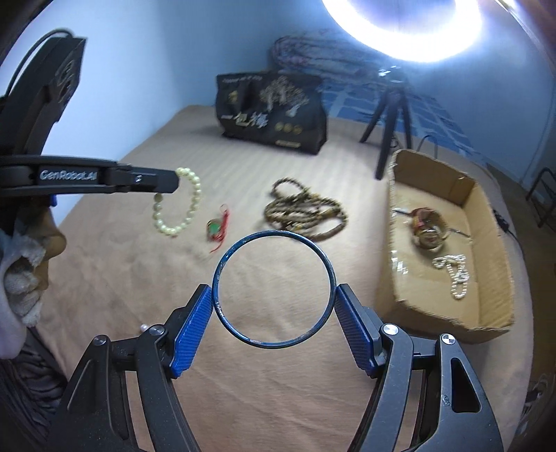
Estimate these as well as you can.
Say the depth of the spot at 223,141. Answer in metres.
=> 0.43
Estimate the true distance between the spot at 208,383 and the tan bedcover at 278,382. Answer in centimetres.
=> 7
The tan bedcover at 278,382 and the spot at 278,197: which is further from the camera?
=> spot at 278,197
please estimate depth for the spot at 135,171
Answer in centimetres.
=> 11
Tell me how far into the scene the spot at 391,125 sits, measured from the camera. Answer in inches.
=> 11
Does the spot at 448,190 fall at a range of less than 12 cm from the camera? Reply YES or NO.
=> NO
